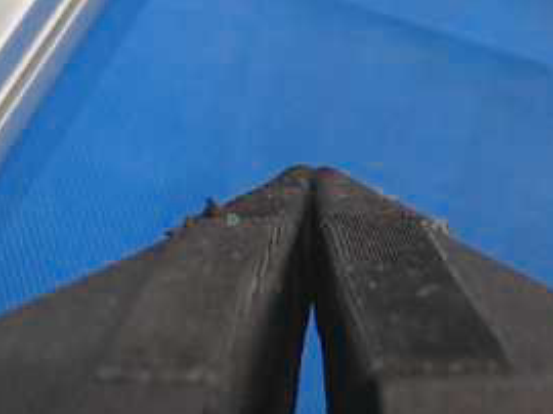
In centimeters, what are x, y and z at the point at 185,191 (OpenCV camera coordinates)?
(-1.8, -0.3, 26.0)

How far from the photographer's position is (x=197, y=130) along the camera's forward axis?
0.269m

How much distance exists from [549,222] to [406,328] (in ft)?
0.579

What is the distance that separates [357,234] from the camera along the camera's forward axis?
0.117 metres

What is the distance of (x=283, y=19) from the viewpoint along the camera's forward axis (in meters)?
0.286

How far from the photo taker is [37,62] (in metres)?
0.270

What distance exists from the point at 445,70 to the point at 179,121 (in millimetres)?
58

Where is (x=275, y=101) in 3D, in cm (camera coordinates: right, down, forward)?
(0.0, -2.2, 27.3)

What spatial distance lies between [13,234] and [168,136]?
38 mm

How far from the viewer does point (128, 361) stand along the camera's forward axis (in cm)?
8.0

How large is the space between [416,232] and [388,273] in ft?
0.048

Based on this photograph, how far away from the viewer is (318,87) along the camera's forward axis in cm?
27.6

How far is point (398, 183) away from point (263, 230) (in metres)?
0.145

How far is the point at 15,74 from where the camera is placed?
0.266 metres

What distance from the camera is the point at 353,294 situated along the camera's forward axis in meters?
0.098

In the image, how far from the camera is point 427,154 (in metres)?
0.266

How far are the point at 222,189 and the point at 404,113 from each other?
4.3 centimetres

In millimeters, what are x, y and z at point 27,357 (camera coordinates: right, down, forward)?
(-15, 9, 81)
